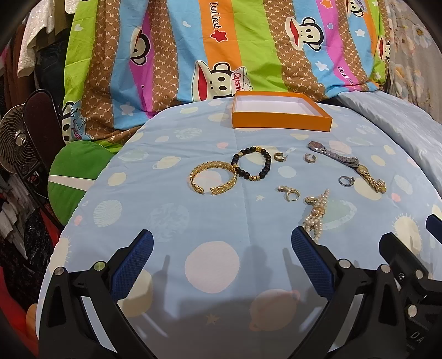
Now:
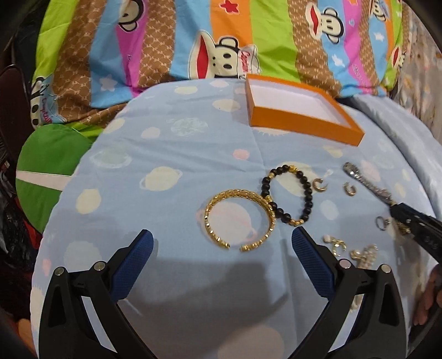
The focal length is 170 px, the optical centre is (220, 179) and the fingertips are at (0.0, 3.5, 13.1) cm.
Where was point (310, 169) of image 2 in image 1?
[274, 149]
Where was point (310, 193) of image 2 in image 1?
[269, 161]
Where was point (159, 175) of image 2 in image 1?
[166, 161]
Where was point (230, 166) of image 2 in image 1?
[213, 152]
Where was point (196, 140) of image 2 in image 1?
[193, 140]
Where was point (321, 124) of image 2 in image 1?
[292, 118]
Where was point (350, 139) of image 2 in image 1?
[321, 126]
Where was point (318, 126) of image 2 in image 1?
[289, 119]
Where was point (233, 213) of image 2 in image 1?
[211, 176]
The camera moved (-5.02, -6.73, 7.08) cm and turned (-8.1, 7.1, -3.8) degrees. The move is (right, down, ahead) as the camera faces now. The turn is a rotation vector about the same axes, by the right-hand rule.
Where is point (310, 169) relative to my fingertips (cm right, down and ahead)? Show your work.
Same point in image 1: (274, 149)
Lens distortion: too large to triangulate
Depth by eye ~ 18.3 cm
Right of the camera ~ 10.6 cm
Down from the camera ~ -1.1 cm
Offset = (right, down, depth) - fingertips = (10.6, -1.1, 18.3) - (0.0, 3.5, 13.1) = (10.6, -4.6, 5.2) cm
Is that point where the fingertips would close? no
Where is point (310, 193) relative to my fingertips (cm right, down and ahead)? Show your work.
Same point in image 1: (269, 161)
Lens distortion: too large to triangulate
Depth by eye ~ 15.8 cm
Right of the camera ~ 9.2 cm
Down from the camera ~ 1.4 cm
Offset = (right, down, depth) - fingertips = (9.2, 1.4, 15.8) - (0.0, 3.5, 13.1) = (9.2, -2.1, 2.7) cm
Is that point where the fingertips would close? no
